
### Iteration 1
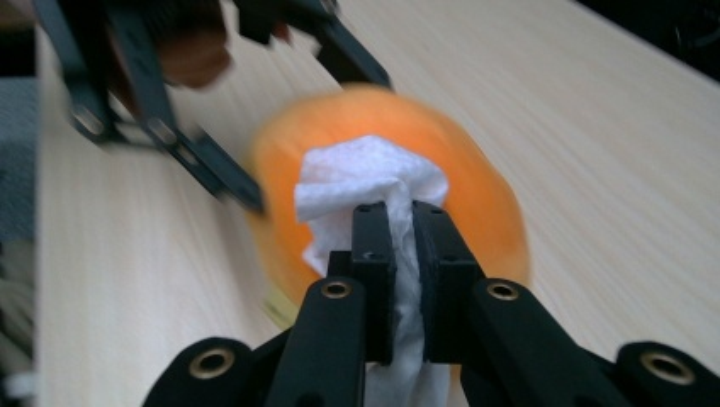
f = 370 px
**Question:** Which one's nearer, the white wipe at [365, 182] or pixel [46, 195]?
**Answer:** white wipe at [365, 182]

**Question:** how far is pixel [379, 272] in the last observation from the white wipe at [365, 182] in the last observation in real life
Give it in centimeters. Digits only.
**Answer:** 3.3

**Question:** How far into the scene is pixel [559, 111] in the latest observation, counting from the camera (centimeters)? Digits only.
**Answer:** 33.0


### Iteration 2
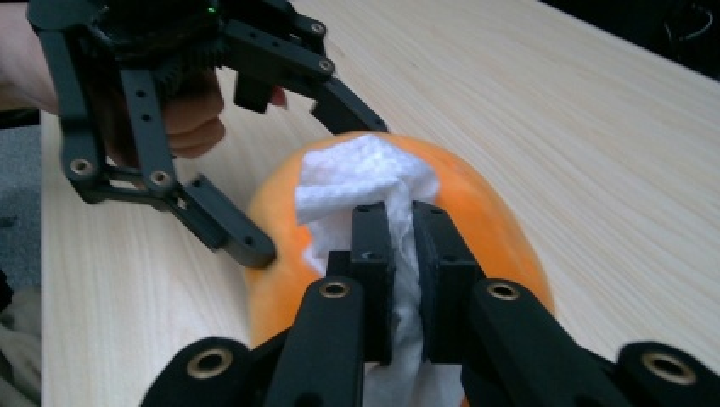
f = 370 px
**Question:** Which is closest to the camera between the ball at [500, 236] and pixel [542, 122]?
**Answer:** ball at [500, 236]

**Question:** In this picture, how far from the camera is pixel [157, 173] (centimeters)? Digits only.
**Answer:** 12.8

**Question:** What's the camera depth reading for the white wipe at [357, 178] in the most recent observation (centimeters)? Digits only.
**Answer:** 10.7

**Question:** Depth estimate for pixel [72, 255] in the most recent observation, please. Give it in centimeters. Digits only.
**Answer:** 23.3


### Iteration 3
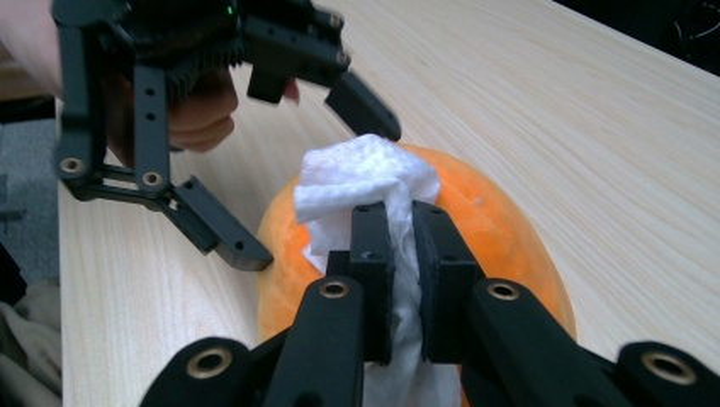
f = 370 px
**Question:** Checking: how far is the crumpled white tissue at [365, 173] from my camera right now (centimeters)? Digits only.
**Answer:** 11.1

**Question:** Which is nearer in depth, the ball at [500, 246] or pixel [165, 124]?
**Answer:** ball at [500, 246]


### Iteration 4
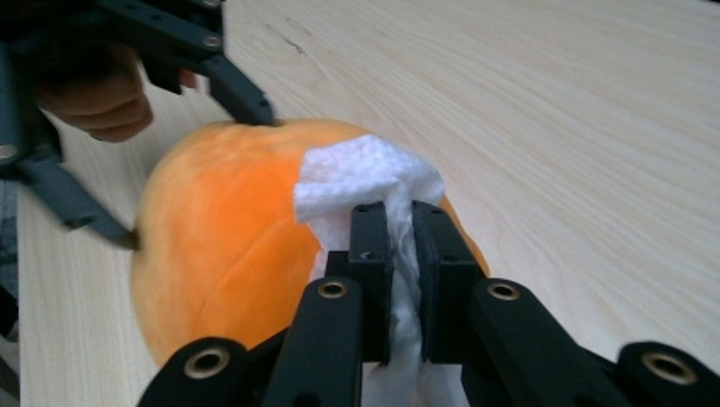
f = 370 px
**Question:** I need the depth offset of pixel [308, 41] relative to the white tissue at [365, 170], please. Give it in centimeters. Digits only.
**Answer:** 27.3

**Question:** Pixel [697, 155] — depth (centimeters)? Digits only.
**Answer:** 23.0

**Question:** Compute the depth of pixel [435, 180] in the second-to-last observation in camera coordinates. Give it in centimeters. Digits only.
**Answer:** 12.2

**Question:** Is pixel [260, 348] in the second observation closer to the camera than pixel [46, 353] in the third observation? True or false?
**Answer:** true

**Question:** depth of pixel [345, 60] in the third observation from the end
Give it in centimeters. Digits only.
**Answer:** 39.8

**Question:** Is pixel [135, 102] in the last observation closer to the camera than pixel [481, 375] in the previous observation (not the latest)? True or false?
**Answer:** false

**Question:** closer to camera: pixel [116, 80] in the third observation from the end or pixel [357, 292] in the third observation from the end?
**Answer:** pixel [357, 292] in the third observation from the end

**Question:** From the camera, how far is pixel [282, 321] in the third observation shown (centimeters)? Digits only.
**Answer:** 11.2

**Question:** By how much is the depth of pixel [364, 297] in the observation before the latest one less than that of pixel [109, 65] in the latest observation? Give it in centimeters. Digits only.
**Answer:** 10.5

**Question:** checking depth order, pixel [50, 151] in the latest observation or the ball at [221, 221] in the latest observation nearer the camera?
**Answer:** ball at [221, 221] in the latest observation

